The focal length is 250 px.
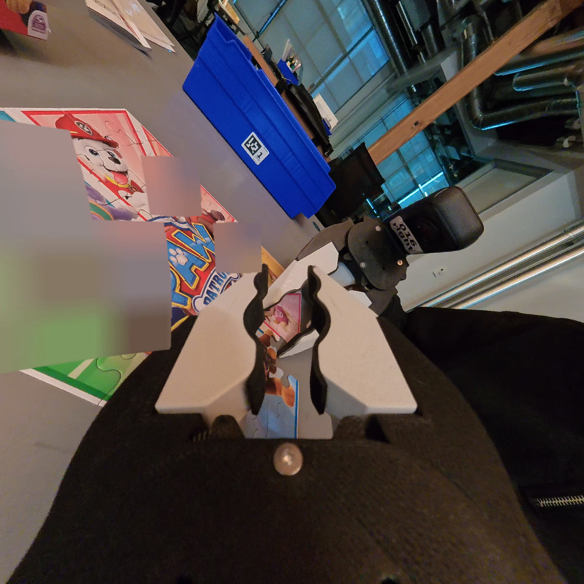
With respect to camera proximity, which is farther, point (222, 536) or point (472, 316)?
point (472, 316)

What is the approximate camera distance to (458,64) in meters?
3.118

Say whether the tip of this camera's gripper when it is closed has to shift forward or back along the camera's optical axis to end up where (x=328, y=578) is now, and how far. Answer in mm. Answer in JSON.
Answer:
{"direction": "back", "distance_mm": 116}

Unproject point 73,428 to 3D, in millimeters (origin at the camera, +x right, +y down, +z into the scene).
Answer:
(-85, 53, 95)

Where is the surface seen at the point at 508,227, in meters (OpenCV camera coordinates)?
(2.317, -0.686, 2.623)

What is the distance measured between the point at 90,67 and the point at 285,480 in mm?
349

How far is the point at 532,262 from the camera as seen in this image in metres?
2.542

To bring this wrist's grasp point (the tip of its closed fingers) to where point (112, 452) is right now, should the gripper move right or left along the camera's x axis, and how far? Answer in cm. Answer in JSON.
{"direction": "left", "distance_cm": 4.0}

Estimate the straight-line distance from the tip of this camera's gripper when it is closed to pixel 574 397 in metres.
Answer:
0.324

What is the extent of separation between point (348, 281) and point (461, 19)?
15.783 ft

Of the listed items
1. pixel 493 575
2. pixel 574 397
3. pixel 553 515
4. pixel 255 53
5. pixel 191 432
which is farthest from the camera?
pixel 255 53

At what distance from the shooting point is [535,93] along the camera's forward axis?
7.844 ft

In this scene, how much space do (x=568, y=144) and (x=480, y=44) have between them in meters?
1.578

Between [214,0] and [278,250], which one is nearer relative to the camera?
[278,250]

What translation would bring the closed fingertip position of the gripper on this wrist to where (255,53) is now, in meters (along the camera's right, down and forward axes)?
(-0.194, -1.259, 1.153)

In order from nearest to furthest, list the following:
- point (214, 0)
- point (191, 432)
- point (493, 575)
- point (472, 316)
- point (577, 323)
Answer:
point (493, 575), point (191, 432), point (577, 323), point (472, 316), point (214, 0)

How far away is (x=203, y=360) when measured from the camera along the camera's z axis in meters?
0.076

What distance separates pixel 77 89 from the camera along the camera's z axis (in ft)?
0.643

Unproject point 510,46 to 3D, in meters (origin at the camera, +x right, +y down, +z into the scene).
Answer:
(1.799, -2.024, 2.020)

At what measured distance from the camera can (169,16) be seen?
181.6 centimetres

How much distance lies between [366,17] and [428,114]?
470.7cm

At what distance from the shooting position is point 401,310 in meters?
0.435

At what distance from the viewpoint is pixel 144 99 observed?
0.271 m

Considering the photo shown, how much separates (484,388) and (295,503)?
0.353m

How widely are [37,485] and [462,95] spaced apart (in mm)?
3228

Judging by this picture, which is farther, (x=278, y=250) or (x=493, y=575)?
(x=278, y=250)

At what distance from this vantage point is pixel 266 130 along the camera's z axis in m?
0.395
